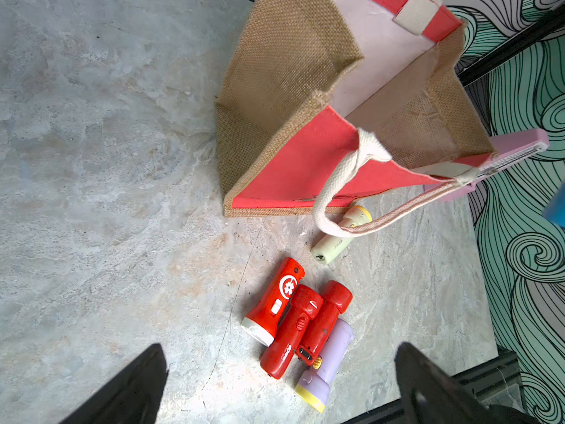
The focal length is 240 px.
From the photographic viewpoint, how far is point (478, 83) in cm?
71.6

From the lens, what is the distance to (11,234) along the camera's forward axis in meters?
0.253

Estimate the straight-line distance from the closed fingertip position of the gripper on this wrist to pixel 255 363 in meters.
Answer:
0.287

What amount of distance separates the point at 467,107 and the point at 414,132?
5.8 centimetres

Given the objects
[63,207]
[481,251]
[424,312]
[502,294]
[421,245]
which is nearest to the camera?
[63,207]

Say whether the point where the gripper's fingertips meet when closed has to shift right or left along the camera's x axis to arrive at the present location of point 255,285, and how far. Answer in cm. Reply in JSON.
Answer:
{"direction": "left", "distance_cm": 4.0}

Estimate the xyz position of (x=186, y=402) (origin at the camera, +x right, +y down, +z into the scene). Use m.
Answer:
(-0.120, 0.224, 0.291)

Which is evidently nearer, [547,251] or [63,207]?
[63,207]

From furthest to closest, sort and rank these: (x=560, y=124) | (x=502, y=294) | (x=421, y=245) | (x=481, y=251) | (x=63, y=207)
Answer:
1. (x=481, y=251)
2. (x=502, y=294)
3. (x=560, y=124)
4. (x=421, y=245)
5. (x=63, y=207)

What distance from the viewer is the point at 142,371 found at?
0.077 m

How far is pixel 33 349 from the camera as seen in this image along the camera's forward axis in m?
0.243

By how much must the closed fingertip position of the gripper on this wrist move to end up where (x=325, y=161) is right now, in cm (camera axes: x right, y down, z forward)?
(4.1, -9.5, 12.5)

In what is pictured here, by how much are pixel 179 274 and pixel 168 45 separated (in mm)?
328

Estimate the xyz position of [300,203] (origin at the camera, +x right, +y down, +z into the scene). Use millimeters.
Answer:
(31, -12, 405)

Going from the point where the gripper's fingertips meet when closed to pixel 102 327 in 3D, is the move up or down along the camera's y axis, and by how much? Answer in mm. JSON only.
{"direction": "down", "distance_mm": 73}

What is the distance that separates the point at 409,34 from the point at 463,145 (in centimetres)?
14.2

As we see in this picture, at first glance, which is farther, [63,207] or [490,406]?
[490,406]

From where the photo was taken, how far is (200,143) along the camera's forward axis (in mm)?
362

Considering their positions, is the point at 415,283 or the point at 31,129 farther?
the point at 415,283

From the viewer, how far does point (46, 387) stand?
0.792 feet

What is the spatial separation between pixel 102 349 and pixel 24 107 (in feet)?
0.929

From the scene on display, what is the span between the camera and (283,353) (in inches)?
12.56

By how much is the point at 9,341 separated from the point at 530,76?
108.7 centimetres

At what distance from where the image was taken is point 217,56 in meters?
0.405

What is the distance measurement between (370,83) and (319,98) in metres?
0.259

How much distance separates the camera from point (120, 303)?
0.283 meters

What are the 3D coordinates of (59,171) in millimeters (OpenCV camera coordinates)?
(-268, -46, 282)
